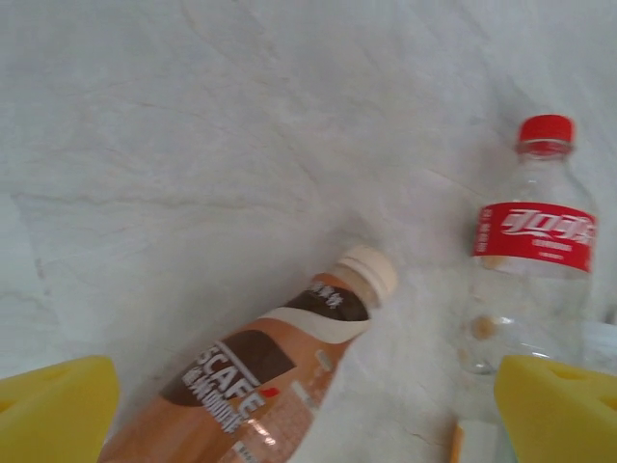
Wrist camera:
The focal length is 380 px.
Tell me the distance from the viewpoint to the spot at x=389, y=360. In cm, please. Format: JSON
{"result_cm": 22.6}
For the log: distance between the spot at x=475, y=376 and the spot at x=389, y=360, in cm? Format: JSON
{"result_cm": 5.8}
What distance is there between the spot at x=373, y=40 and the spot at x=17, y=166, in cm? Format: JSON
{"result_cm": 20.8}
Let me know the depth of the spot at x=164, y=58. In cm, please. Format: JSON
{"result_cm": 19.7}
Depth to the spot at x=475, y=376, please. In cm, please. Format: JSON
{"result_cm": 23.4}
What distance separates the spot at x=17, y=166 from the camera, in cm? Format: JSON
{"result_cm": 17.3}
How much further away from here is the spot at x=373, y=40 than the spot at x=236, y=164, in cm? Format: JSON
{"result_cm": 3.2}
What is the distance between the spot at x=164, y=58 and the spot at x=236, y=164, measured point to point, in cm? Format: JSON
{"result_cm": 6.6}
